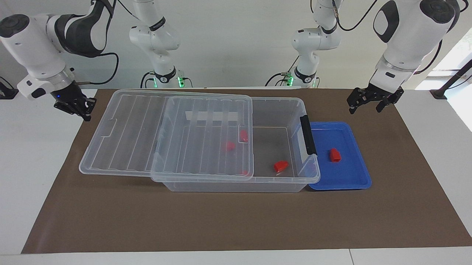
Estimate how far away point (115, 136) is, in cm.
82.9
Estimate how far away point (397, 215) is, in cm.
86.5
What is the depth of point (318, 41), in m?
1.114
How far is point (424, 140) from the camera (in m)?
1.081
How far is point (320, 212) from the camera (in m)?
0.864
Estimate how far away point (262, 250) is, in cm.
78.5
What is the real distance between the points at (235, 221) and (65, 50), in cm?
75.3
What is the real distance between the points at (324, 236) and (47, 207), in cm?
103.5
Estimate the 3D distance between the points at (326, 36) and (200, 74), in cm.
112.9
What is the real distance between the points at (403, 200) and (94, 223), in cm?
118.6
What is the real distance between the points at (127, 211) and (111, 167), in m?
0.207
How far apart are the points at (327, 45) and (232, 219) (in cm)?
94.4
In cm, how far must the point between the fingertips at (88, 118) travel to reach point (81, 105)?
9.0
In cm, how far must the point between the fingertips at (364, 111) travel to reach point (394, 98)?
9.2
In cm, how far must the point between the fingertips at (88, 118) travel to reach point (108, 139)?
9.7
